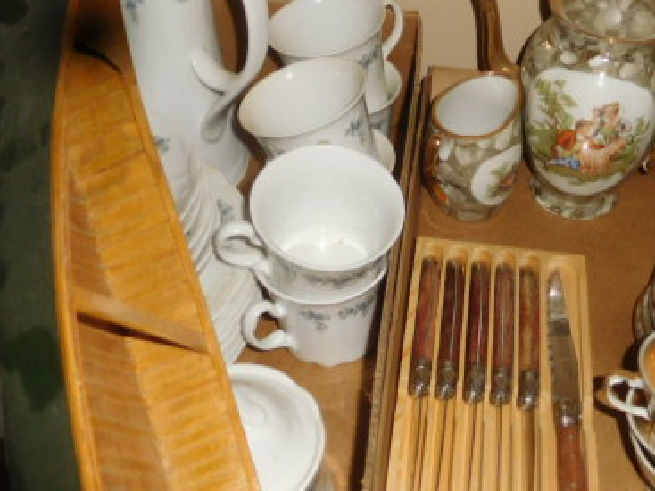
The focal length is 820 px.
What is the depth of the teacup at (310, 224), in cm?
49.0
